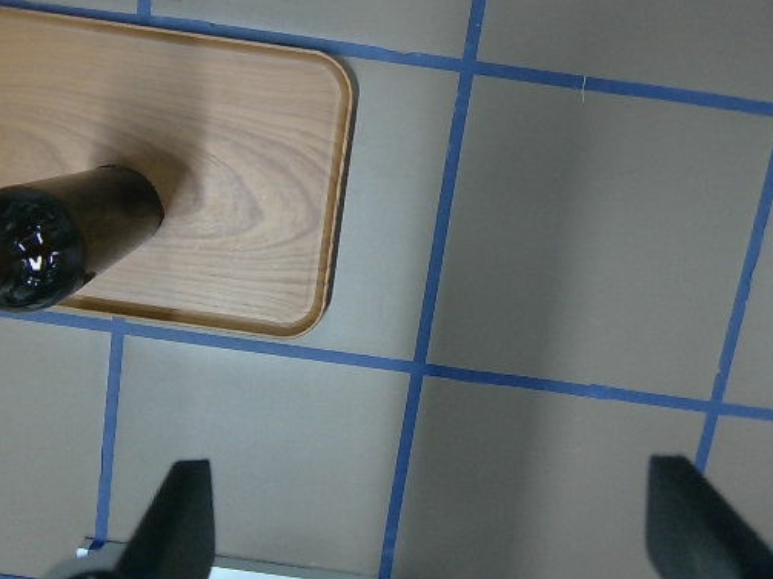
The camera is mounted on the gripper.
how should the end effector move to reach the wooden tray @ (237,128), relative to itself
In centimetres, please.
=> That's 11.3 centimetres to the left, 8.6 centimetres up and 38.7 centimetres forward.
